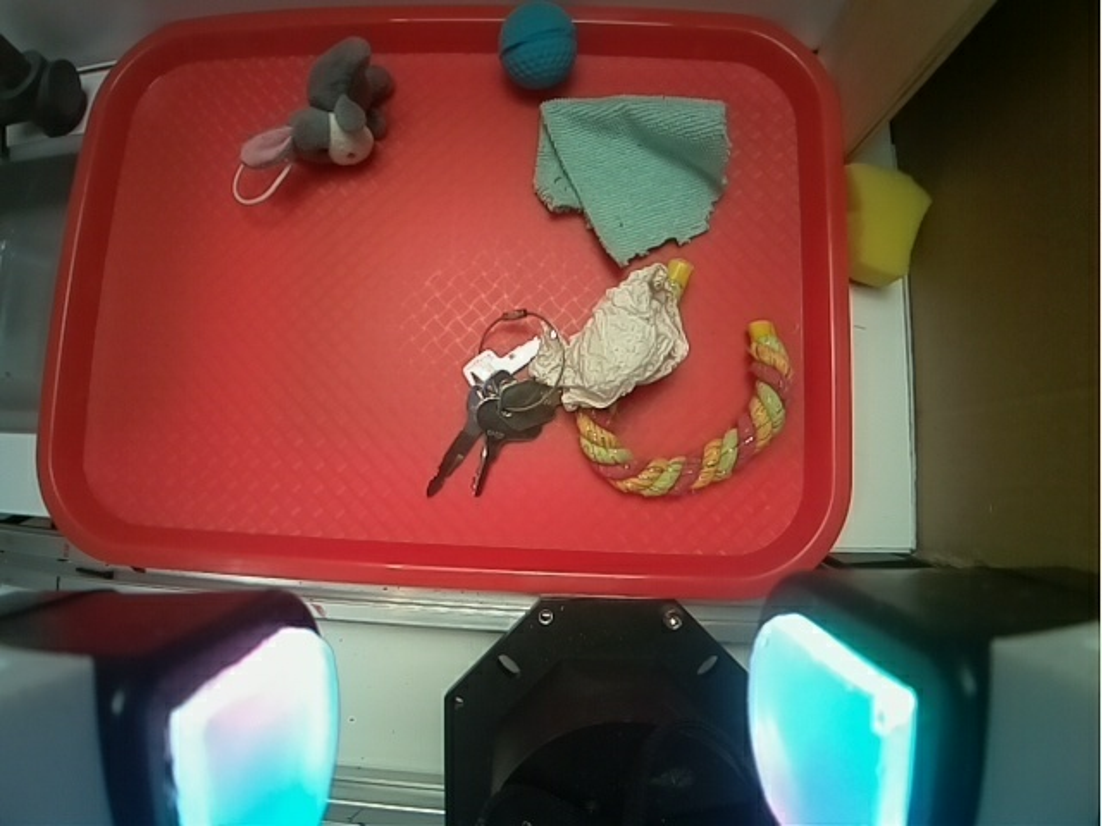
Input: the depth at the folded teal cloth at (639,164)? Give it in millimeters.
Output: approx. 266mm
Input: distance from camera to the blue crocheted ball at (536,43)? Give it in millimeters.
Output: approx. 263mm
Input: How long is the yellow sponge at (884,221) in actual size? Give it in millimeters.
Output: approx. 56mm
Input: the depth at the red plastic tray at (104,484)? Give it in millimeters.
Output: approx. 274mm
